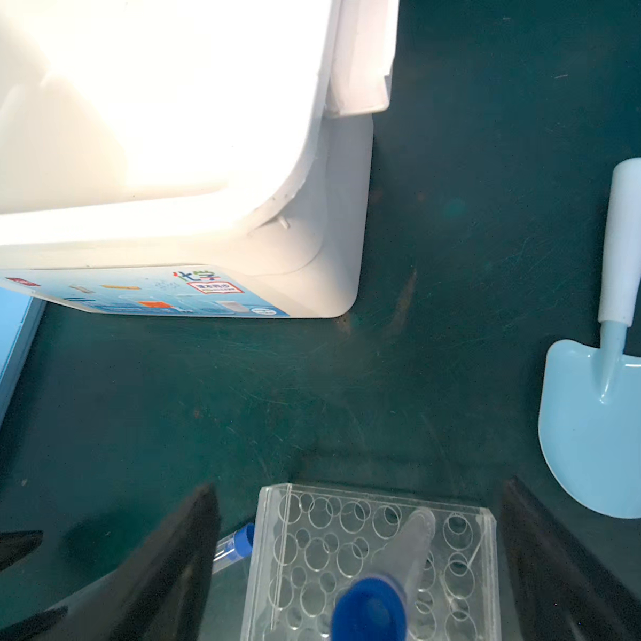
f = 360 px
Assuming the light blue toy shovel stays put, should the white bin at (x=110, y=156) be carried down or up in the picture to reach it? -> Down
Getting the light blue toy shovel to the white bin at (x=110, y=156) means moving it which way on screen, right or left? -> Left
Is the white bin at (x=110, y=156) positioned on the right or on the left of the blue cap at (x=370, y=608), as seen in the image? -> Left
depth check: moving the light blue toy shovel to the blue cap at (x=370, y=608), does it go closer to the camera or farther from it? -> Closer
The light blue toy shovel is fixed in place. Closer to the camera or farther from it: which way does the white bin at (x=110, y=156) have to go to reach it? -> Closer
